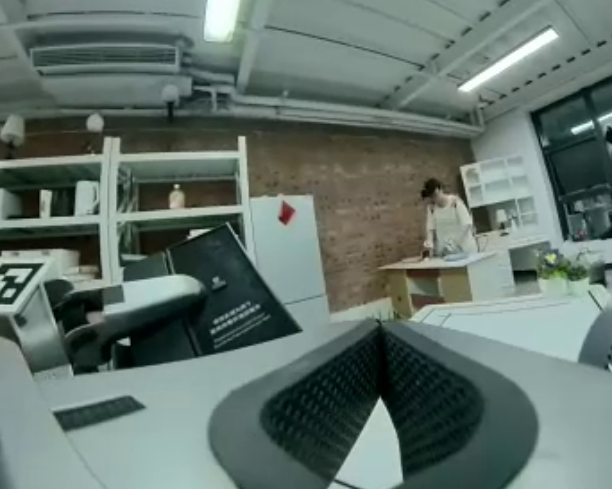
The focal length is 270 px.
(1) Work out how far the spot at <258, 65> is from the spot at <451, 300>. Measure in feet.
Solution: 9.5 ft or so.
(2) Which is the more distant of the spot at <312, 24> and the spot at <330, 260>?
Solution: That's the spot at <330, 260>.
(3) What's the z-distance of the spot at <451, 300> from the camera? Measure in feet.
Solution: Estimated at 6.8 ft.
(4) Find the depth of the spot at <258, 65>. Measure in feet.
Solution: About 8.0 ft from the camera.
(5) Distance from camera: which is greater, the spot at <514, 99> or the spot at <269, 201>?
Solution: That's the spot at <514, 99>.
(6) Distance of the spot at <330, 24> from the lens? Measure in feet.
Solution: Somewhere near 6.2 ft.
(7) So how far is the spot at <269, 201> from the spot at <312, 24>? Measure in feet.
Solution: Just about 5.2 ft.
